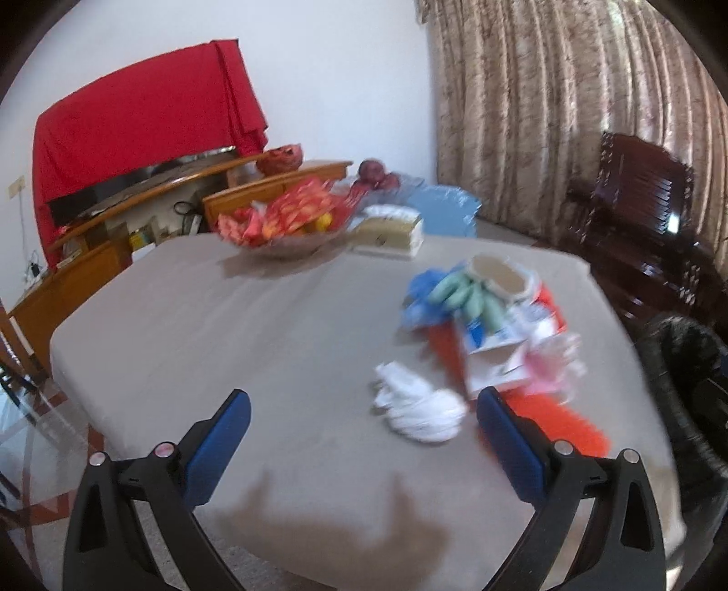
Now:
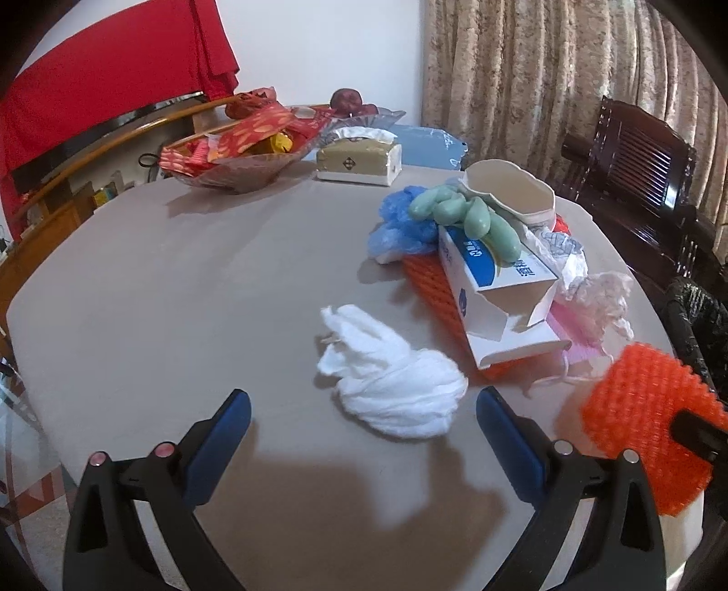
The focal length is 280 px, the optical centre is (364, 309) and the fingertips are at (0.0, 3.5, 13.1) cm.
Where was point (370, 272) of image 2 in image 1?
[403, 336]
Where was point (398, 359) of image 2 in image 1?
[425, 395]
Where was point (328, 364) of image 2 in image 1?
[381, 400]
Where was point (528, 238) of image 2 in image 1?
[509, 314]
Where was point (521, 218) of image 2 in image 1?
[507, 298]
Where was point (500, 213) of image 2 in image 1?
[491, 297]
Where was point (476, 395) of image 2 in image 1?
[476, 417]
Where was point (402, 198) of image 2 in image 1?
[424, 282]
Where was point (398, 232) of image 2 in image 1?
[422, 309]
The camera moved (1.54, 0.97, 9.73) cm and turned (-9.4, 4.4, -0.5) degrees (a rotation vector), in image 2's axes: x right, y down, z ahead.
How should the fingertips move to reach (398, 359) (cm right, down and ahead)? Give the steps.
Match in image 1: (425, 395)
Lens distortion: too large to triangulate
Depth by eye: about 13.2 cm
Right of the camera = (x - centre x) * depth / focal length = (398 - 364) * 13.2 / 280 = 1.6 cm
Down from the camera = (y - centre y) * depth / focal length = (359 - 309) * 13.2 / 280 = 2.4 cm
From the fingertips = (right, down, depth) - fingertips = (1.6, 2.4, 13.2) - (0.0, 3.5, 13.1) = (1.6, -1.1, 0.1) cm
Would the fingertips close on that exact spot? maybe
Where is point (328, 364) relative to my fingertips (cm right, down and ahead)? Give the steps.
Match in image 1: (381, 400)
Lens distortion: small
Without the rotation = (381, 400) rotated by (9.4, -4.4, 0.5) degrees = (359, 351)
Parallax in x = 359 - 328 = 31 px
Pixels from centre = 359 - 364 = -5 px
Depth = (focal length * move right - pixels from centre * move ahead) / parallax = (280 * 1.54 - (-5) * 9.73) / 31 = (431.2 - (-48.65)) / 31 = 479.85 / 31 = 15.5 cm
Right of the camera = (x - centre x) * depth / focal length = (328 - 364) * 15.5 / 280 = -2.0 cm
Down from the camera = (y - centre y) * depth / focal length = (364 - 309) * 15.5 / 280 = 3.0 cm
From the fingertips = (right, down, depth) - fingertips = (-2.0, 3.0, 15.5) - (0.0, 3.5, 13.1) = (-2.0, -0.5, 2.4) cm
Would the fingertips close on that exact spot? no
